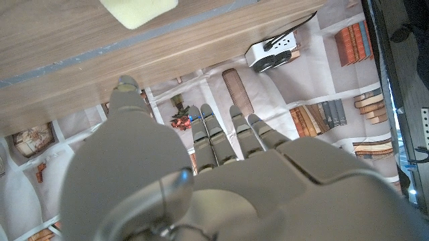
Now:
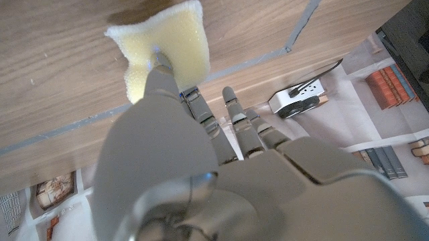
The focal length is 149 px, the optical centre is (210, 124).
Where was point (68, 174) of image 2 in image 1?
[44, 125]
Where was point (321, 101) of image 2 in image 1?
[293, 56]
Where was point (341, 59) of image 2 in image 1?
[315, 11]
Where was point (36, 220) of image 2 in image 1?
[22, 167]
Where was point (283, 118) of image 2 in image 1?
[257, 72]
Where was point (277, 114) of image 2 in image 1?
[251, 68]
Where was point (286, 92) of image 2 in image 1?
[261, 45]
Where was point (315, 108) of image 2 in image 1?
[287, 63]
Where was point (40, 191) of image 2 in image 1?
[18, 141]
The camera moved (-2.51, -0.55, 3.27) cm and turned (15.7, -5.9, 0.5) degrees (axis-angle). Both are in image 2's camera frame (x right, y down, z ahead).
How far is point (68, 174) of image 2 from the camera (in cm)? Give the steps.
Match in image 1: (44, 125)
Lens distortion: small
Corrected for the turn = (44, 125) rotated by (-15.7, 5.9, -0.5) degrees = (70, 166)
Shift in y = 166 − 174 = -8 px, too small to triangulate
Depth ≈ 50.5 cm
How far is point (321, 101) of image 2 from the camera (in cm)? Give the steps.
Match in image 1: (293, 56)
Lens distortion: small, but non-square pixels can throw off triangulation
Depth ≈ 48.6 cm
